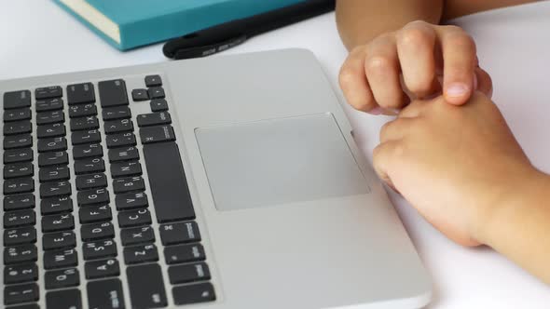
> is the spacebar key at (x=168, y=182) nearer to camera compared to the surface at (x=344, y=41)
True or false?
true
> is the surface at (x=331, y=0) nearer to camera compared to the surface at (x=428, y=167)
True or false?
false
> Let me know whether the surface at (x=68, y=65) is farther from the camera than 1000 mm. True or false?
false
